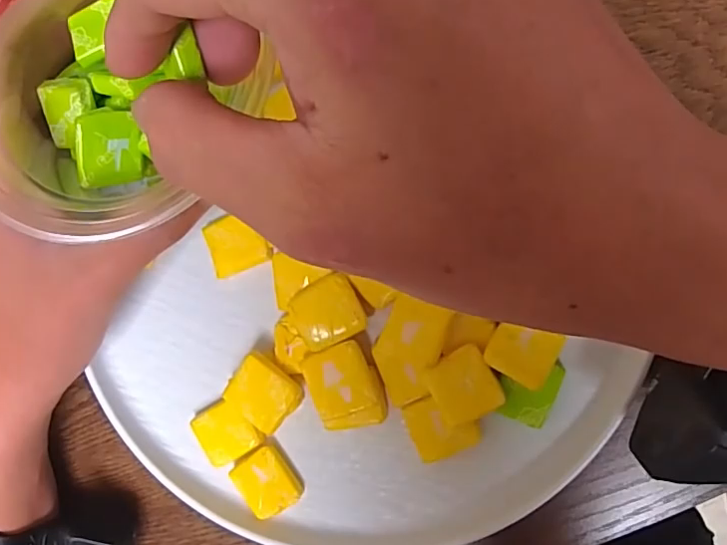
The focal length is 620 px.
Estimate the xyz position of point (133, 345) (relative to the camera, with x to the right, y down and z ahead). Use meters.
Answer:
(-0.094, 0.029, 0.237)

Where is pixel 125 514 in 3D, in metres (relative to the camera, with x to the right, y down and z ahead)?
(-0.114, 0.111, 0.257)

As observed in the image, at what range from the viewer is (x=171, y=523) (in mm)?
251

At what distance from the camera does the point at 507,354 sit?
19.3cm

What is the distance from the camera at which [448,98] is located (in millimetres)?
85

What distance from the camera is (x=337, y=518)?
21.8 cm

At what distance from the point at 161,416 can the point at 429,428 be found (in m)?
0.107

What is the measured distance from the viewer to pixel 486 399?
7.78 inches

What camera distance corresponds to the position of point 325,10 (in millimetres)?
79

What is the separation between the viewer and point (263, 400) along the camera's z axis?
21.2 centimetres

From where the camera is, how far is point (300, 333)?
216mm

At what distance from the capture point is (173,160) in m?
0.116

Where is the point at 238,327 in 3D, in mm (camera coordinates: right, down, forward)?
(-48, 21, 231)
